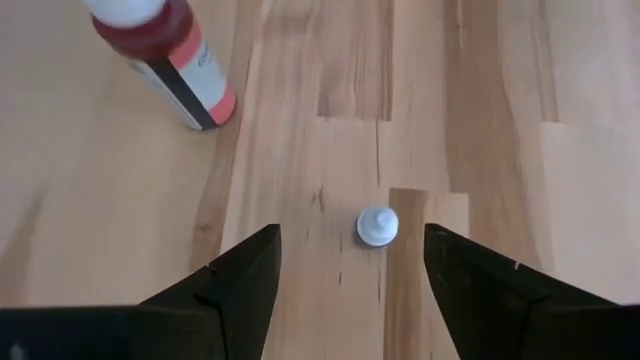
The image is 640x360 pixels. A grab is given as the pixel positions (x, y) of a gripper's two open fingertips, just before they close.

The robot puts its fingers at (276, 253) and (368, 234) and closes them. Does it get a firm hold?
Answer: No

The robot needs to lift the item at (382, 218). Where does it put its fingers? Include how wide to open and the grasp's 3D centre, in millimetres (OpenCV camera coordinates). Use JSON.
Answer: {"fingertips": [[346, 199], [393, 265]], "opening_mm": 39, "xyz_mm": [22, 25, 157]}

